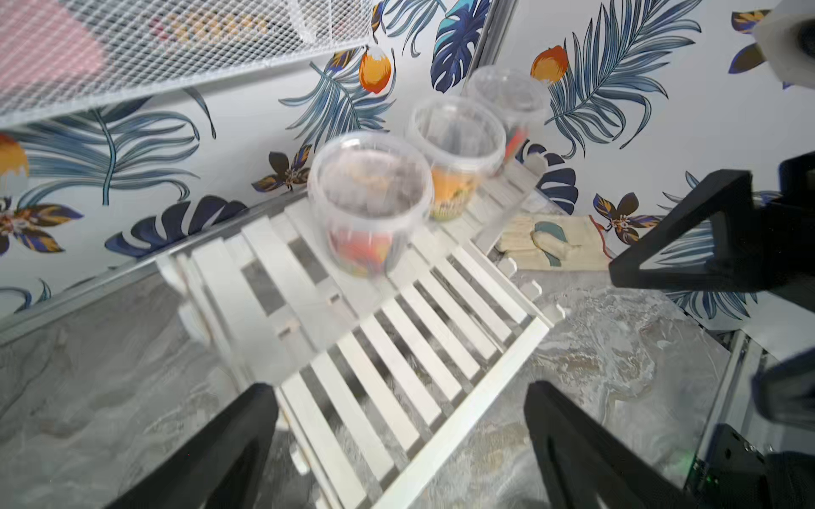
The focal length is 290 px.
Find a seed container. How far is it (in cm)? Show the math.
Position in the image: (370, 202)
Edge pixels: (310, 174), (418, 228)
Apparent span = sqrt((418 - 310)^2 + (228 - 174)^2) = 121 px
Physical span ≈ 6.1 cm
Distance = focal length * physical span / apparent span = 290 * 6.1 / 121 = 14.6 cm
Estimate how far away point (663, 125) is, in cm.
51.7
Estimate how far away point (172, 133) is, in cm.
39.0
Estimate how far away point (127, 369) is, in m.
0.377
